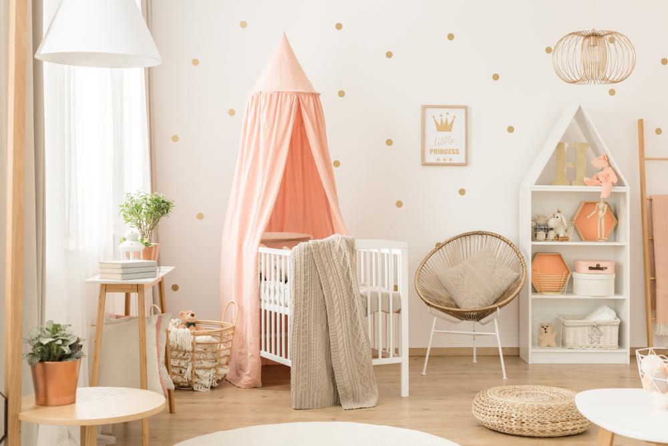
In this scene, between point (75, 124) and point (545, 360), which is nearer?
point (75, 124)

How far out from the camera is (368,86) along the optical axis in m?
3.81

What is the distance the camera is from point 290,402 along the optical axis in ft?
9.32

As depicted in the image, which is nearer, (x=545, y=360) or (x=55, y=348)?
(x=55, y=348)

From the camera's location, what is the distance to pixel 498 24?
3.85 metres

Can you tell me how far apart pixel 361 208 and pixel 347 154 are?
38 centimetres

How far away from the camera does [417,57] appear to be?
383 cm

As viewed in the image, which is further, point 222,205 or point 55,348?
point 222,205

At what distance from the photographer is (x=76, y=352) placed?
1.50 m

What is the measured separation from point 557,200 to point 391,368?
5.41ft

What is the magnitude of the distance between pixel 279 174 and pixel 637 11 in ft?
9.17

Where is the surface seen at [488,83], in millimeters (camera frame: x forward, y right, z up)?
(3855, 1079, 970)

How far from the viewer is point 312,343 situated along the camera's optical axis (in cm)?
272

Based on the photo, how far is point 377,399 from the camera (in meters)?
2.81

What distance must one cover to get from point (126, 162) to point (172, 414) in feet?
4.25

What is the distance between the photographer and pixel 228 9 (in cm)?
375

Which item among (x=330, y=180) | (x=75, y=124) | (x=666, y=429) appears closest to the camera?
(x=666, y=429)

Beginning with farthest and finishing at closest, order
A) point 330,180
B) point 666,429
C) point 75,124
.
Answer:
point 330,180
point 75,124
point 666,429

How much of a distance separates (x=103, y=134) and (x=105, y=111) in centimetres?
13

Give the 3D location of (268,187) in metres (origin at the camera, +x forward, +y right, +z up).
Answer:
(3.21, -0.38, 0.21)

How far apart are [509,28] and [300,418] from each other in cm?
294

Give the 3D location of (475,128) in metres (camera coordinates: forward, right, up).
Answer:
(3.86, 0.99, 0.66)

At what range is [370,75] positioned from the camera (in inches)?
150
